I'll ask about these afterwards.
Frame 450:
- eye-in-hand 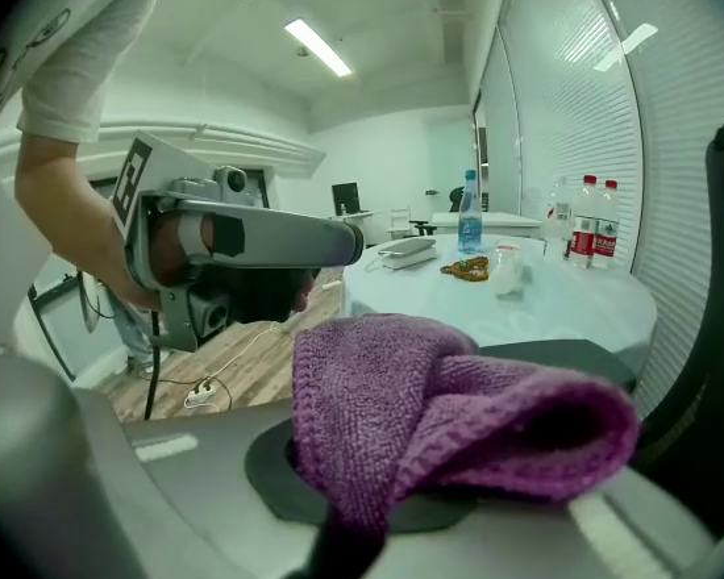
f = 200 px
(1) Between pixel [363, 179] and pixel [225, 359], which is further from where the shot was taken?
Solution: Pixel [363, 179].
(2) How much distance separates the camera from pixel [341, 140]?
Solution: About 3.28 meters.
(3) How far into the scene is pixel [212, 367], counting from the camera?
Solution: About 1.29 meters.
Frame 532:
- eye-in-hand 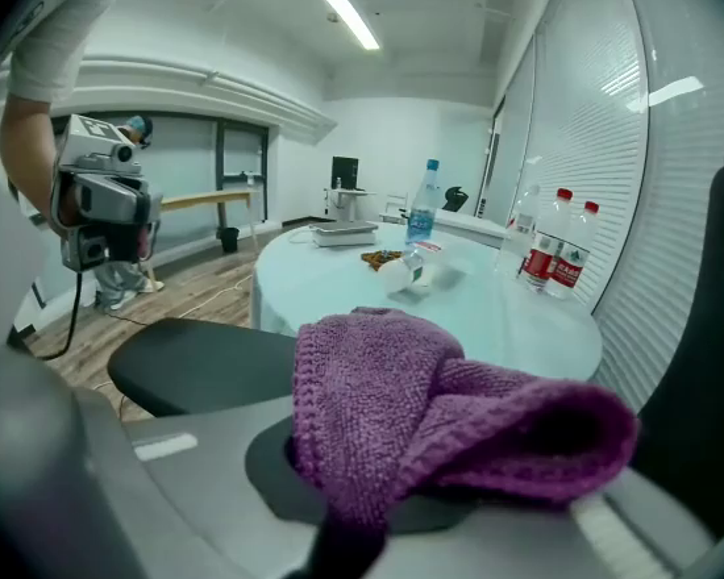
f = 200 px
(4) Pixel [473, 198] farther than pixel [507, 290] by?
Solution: About 2.46 meters.
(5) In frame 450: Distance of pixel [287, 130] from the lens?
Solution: About 2.93 meters.
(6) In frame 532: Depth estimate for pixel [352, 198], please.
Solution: About 3.07 meters.
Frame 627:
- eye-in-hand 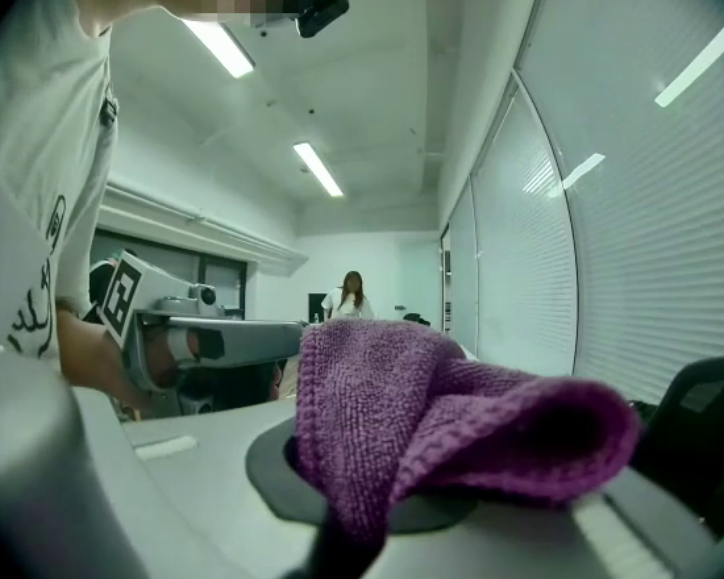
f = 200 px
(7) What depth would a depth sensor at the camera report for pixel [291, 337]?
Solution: About 0.14 meters.
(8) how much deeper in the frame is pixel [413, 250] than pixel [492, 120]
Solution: About 2.81 meters.
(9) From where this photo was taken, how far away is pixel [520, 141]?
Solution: About 0.71 meters.
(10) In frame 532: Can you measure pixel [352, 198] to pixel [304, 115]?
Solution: About 1.75 meters.
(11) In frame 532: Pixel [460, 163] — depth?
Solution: About 2.67 meters.
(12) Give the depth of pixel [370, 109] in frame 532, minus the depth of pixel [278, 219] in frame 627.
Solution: -0.89 meters.
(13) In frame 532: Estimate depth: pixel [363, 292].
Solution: About 0.29 meters.
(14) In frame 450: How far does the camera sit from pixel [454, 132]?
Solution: About 2.54 meters.
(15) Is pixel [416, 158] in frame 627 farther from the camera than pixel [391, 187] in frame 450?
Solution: Nope.
